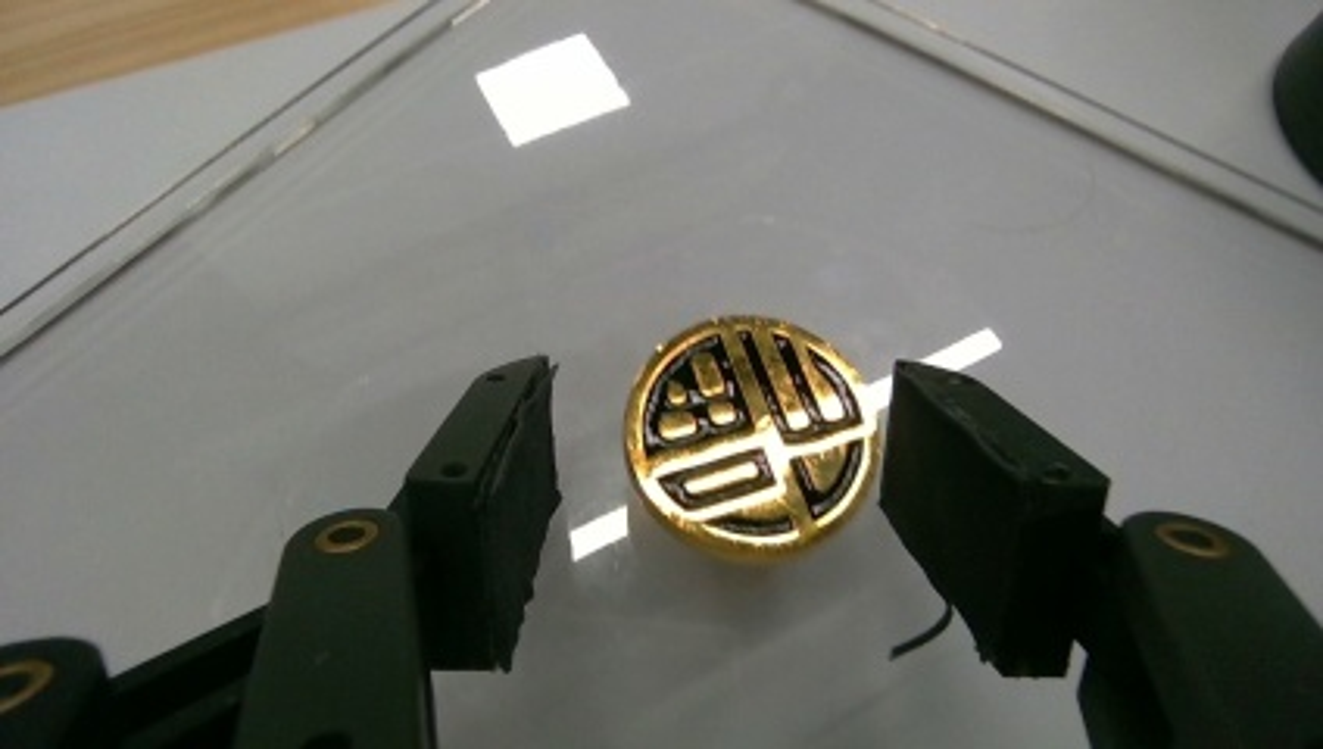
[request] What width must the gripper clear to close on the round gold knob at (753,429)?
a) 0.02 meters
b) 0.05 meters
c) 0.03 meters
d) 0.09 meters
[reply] c
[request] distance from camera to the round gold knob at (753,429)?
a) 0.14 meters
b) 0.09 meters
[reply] b
